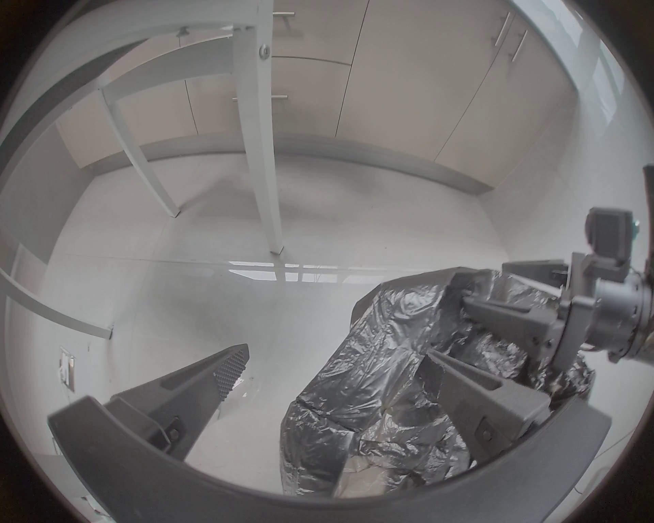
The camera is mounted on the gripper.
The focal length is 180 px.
Query: Say the depth of the spot at pixel (259,260).
Result: 38.7 cm.
Query: 30 cm — is the spot at pixel (227,225) closer than that to the camera? Answer yes or no.
Result: No.
Query: What's the depth to the spot at pixel (399,176)?
Result: 64.3 cm.
